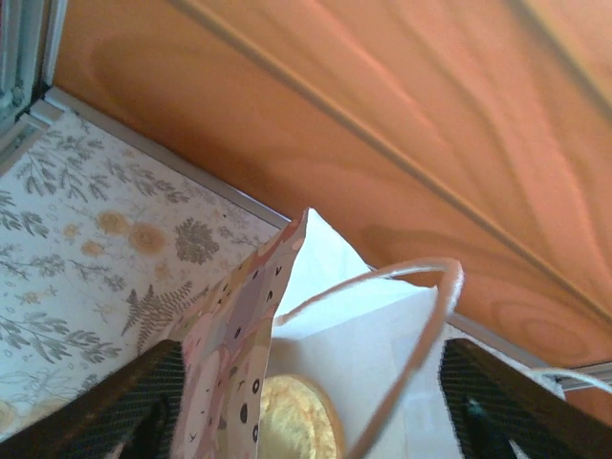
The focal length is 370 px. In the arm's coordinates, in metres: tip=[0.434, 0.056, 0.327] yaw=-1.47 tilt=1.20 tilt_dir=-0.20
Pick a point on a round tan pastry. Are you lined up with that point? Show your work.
Round tan pastry: at (300, 427)
Going straight down, the gripper lands at: (76, 456)
Error right in the image ≈ 0.108 m
Error up in the image ≈ 0.012 m
Image right, in the arm's axes = (cos(yaw), sin(yaw)) = (cos(-1.47), sin(-1.47)) = (0.101, -0.995)
Image up, in the arm's axes = (-sin(yaw), cos(yaw)) = (0.995, 0.101)
Move = error right · image right + error up · image up = 0.108 · (0.101, -0.995) + 0.012 · (0.995, 0.101) = (0.023, -0.106) m
Target = tip + move = (0.434, 0.056) + (0.023, -0.106) = (0.457, -0.050) m
Length of the move = √(0.023² + (-0.106)²) = 0.108 m
Lined up (within 0.02 m)? 0.108 ≥ 0.02, so no
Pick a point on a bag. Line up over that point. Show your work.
Bag: at (304, 300)
Going straight down, the gripper lands at: (76, 456)
Error right in the image ≈ 0.074 m
Error up in the image ≈ 0.079 m
Image right, in the arm's axes = (cos(yaw), sin(yaw)) = (cos(-1.47), sin(-1.47)) = (0.101, -0.995)
Image up, in the arm's axes = (-sin(yaw), cos(yaw)) = (0.995, 0.101)
Move = error right · image right + error up · image up = 0.074 · (0.101, -0.995) + 0.079 · (0.995, 0.101) = (0.086, -0.066) m
Target = tip + move = (0.434, 0.056) + (0.086, -0.066) = (0.520, -0.010) m
Length of the move = √(0.086² + (-0.066)²) = 0.108 m
Lined up already (within 0.02 m)? 0.108 ≥ 0.02, so no
